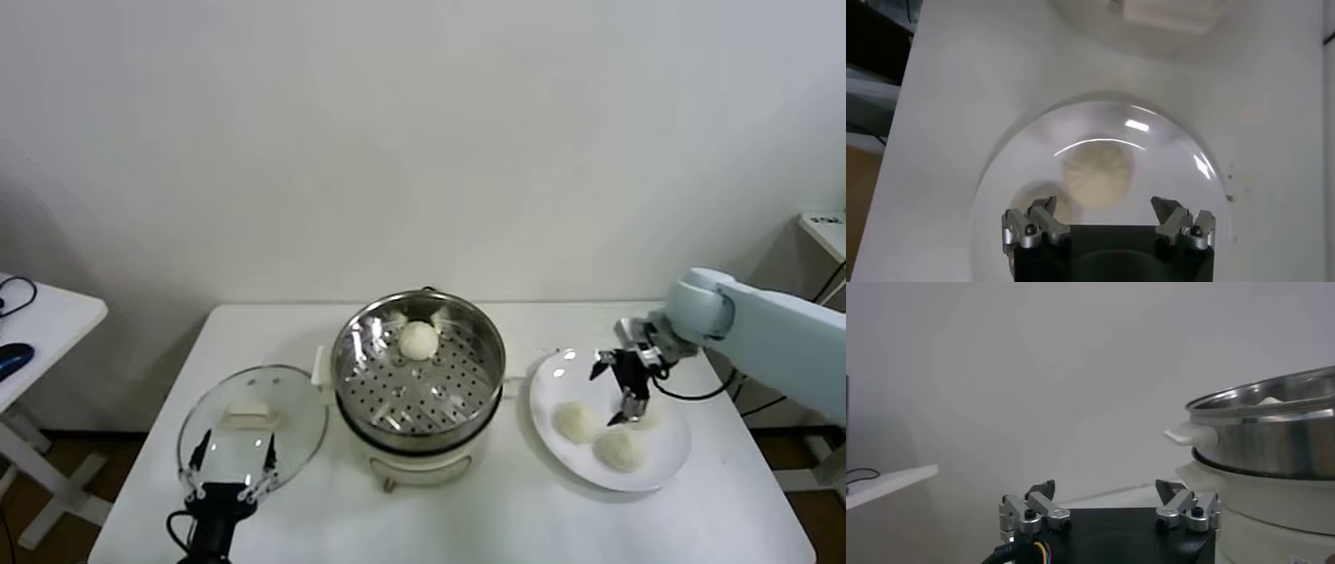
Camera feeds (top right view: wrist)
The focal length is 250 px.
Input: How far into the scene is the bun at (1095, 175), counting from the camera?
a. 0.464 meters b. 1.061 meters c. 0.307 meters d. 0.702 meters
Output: c.
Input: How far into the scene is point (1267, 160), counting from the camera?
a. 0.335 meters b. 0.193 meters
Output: a.
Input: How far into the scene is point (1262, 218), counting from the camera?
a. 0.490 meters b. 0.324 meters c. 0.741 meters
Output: b.
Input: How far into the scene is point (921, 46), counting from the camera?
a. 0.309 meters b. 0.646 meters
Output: a.
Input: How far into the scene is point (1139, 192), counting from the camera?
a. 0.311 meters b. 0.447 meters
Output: a.
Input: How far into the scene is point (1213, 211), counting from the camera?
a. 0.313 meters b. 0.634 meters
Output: a.
